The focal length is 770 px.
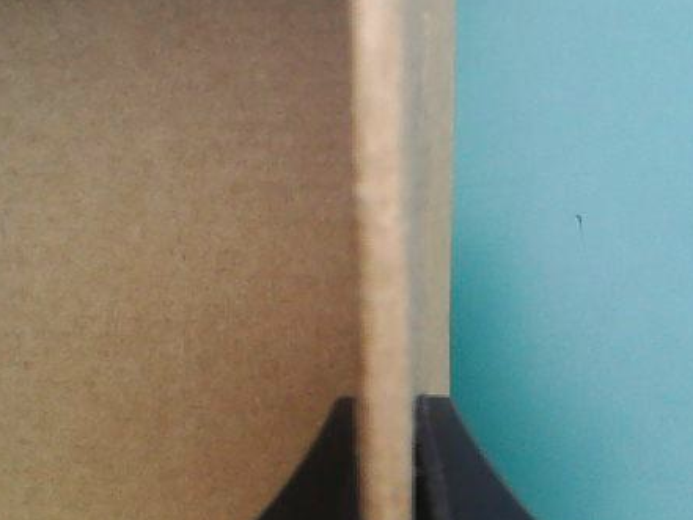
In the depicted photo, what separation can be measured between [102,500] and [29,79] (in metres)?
0.100

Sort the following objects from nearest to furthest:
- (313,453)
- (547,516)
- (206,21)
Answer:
(313,453) < (206,21) < (547,516)

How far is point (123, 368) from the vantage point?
0.607 ft

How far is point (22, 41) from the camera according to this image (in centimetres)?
17.4

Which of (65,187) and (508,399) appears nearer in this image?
(65,187)

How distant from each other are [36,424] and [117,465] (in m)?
0.022

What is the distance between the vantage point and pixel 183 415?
0.184m

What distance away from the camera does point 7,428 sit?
0.635 feet

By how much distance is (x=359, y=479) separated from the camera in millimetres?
92

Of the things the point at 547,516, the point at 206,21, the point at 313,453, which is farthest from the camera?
the point at 547,516

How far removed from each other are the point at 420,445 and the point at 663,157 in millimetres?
263

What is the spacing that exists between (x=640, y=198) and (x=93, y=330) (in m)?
0.233

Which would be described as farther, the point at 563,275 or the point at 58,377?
the point at 563,275

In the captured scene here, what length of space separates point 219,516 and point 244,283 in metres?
0.057

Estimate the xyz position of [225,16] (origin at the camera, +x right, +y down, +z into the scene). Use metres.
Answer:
(-0.025, -0.051, 0.165)

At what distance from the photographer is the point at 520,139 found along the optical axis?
1.110ft

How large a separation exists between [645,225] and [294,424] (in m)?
0.203

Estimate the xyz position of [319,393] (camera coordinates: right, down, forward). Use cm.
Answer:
(-0.6, 3.0, 17.7)

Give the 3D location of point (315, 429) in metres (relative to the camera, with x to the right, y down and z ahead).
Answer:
(-0.007, 0.039, 0.179)

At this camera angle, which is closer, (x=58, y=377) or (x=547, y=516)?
(x=58, y=377)

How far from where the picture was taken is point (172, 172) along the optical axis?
0.571ft

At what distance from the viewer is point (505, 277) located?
330 millimetres

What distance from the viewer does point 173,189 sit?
175 mm
